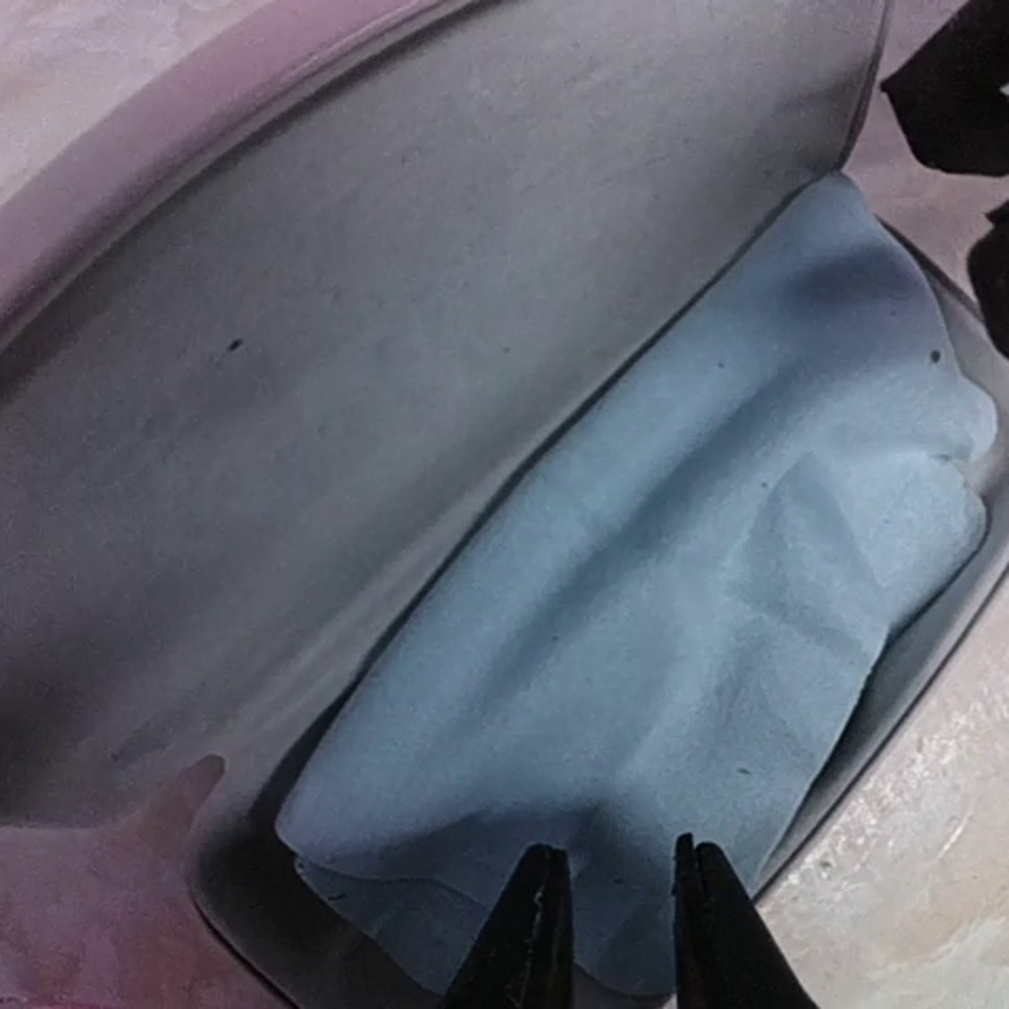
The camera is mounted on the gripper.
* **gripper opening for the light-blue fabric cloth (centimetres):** 6.0
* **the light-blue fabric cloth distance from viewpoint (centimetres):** 10.1
